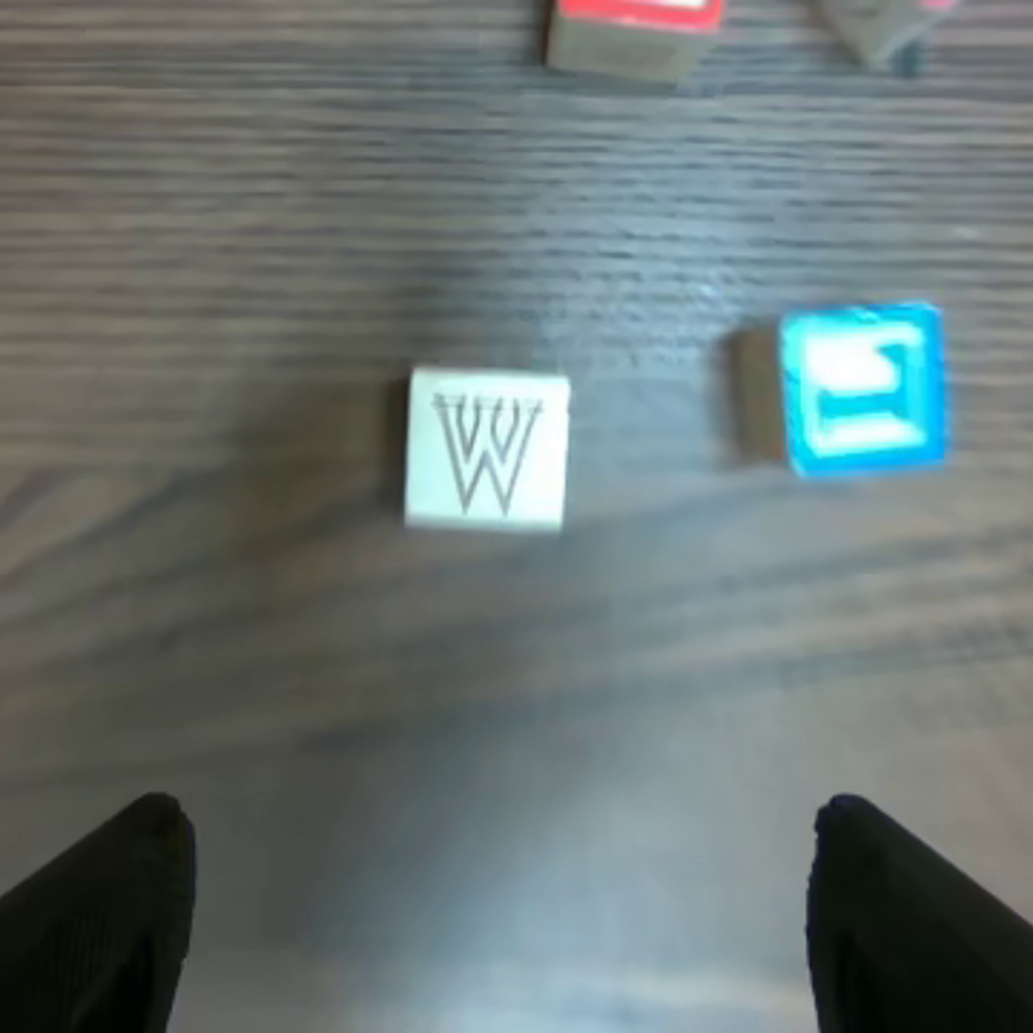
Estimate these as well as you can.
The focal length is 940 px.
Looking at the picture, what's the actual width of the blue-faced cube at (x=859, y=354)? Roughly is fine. 30mm wide.
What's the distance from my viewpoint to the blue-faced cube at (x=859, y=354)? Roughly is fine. Roughly 174mm from the viewpoint.
